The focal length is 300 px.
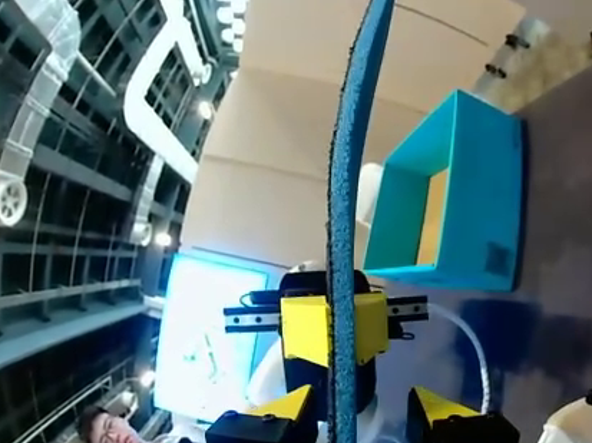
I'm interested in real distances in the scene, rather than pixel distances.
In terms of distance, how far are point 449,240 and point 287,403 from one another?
12.83 inches

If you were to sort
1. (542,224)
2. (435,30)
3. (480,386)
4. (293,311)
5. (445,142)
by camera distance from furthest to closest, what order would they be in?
(435,30)
(445,142)
(480,386)
(542,224)
(293,311)

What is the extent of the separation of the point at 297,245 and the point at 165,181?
5.290m

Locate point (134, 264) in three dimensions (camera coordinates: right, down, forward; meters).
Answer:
(-3.724, 0.771, 6.128)

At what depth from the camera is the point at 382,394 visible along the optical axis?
70.7cm

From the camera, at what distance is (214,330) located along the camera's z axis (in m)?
1.769

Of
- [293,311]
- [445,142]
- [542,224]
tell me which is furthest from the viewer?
[445,142]

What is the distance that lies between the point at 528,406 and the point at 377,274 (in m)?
0.387

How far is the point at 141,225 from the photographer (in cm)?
564.2

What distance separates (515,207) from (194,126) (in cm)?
640.6

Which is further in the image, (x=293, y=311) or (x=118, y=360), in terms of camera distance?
(x=118, y=360)

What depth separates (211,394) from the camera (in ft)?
5.437

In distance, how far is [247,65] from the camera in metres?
2.147

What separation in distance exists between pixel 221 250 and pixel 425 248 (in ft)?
5.319

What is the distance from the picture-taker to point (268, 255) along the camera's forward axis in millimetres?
2065

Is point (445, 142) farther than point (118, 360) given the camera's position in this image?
No

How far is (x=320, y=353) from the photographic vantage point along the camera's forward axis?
0.109 m

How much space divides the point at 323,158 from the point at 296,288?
1982 mm

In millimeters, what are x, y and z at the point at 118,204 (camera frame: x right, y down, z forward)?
(-3652, -513, 5412)

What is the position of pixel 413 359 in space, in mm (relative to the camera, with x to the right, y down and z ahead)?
(260, 309, 593)

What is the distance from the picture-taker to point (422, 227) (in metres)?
0.727

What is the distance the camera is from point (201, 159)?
2.105 metres
